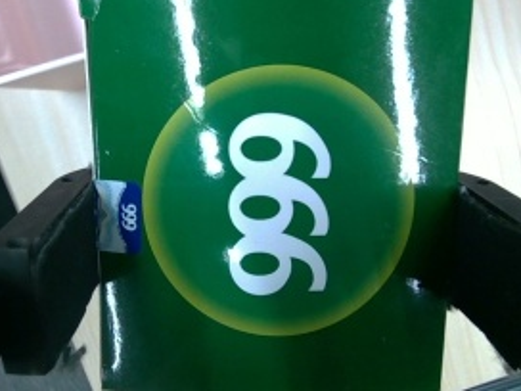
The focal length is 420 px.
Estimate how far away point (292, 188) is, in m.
0.08
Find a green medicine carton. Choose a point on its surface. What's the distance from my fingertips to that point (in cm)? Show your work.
Where the fingertips would meet: pixel (262, 185), depth ≈ 11.2 cm
Green medicine carton: pixel (276, 89), depth ≈ 8.0 cm
Ahead = object depth - fingertip depth = 8.0 - 11.2 = -3.2 cm
Right of the fingertips ≈ 0.0 cm
Down from the fingertips ≈ -2.0 cm
Distance = √(ahead² + right² + down²) = √((-3.2)² + 0.0² + (-2.0)²) = 3.8 cm
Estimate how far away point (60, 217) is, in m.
0.07
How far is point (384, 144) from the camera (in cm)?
8.1
